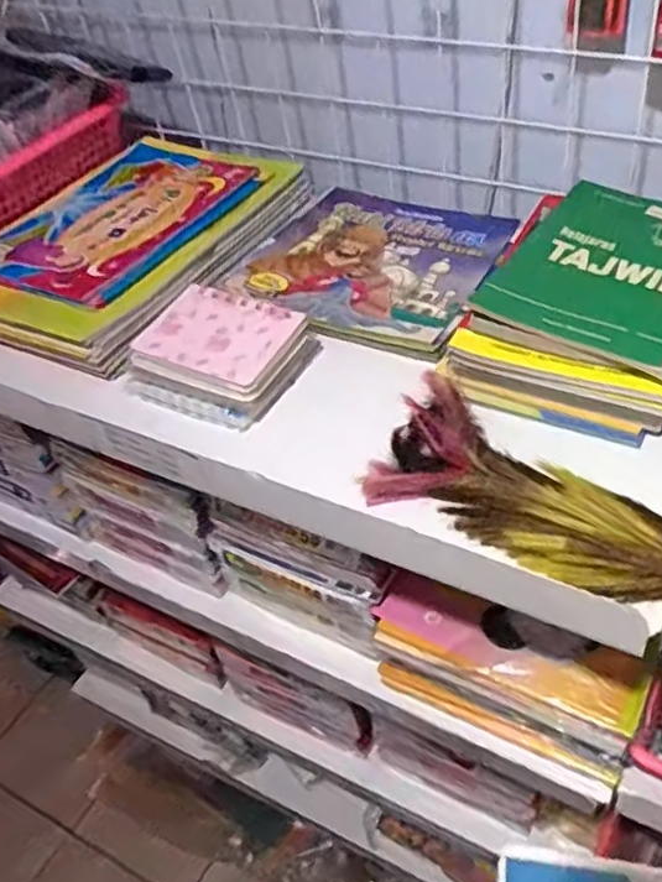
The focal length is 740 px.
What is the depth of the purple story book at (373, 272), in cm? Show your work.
Edge pixels: (227, 286), (517, 222)
Physical size ≈ 25.3 cm
Size in pixels = √((517 - 227)² + (286 - 222)²) = 297 px
Distance from the camera = focal length × physical size / size in pixels = 740 × 25.3 / 297 = 63.0 cm
